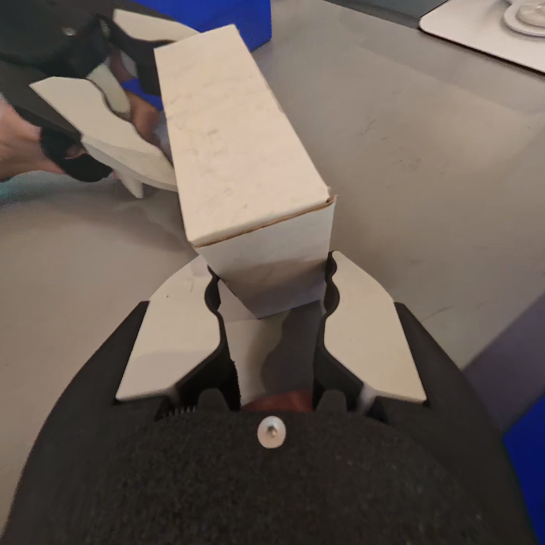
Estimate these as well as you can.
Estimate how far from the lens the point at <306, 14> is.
35.8 centimetres.
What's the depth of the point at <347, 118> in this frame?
The depth is 24.7 centimetres.
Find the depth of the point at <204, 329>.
Somewhere near 7.8 centimetres.
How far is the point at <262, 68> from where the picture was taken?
Estimated at 31.5 centimetres.
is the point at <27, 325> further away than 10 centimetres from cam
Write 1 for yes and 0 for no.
1
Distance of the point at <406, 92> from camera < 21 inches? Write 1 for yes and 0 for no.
1
